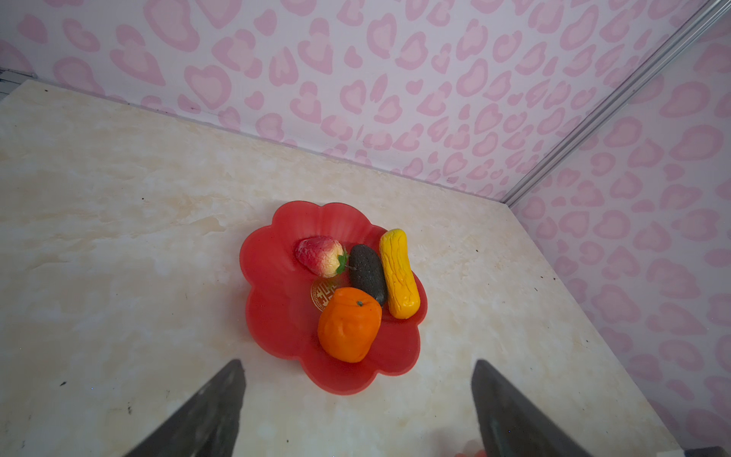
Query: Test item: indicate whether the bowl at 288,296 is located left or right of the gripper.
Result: left
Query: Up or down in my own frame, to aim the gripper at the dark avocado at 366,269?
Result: down
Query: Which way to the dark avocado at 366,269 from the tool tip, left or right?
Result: right
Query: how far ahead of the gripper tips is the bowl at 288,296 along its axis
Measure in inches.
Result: 7.9 in
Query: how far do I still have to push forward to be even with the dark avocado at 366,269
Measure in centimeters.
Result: 23.7 cm
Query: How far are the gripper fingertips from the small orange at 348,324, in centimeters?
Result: 18.7 cm
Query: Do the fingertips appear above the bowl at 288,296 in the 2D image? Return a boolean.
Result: false
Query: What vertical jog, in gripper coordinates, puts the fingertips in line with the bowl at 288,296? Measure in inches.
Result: 5.4 in down
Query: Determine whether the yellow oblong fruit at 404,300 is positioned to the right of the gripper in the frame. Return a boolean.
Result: true
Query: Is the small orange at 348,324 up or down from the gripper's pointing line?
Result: down
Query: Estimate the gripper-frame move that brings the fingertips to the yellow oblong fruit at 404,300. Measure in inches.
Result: 2.7 in right, 5.7 in down and 7.9 in forward
